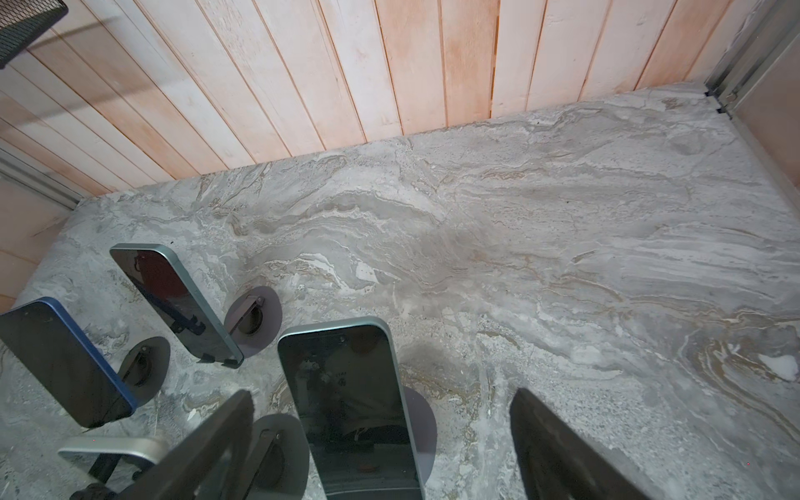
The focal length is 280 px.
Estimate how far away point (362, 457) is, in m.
0.197
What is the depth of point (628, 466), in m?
0.215
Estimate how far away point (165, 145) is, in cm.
51.3
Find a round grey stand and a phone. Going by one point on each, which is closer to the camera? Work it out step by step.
Round grey stand: pixel (420, 413), depth ≈ 26.3 cm
Phone: pixel (337, 356), depth ≈ 16.8 cm
Compare the depths: 16.8 < 26.3
Answer: phone
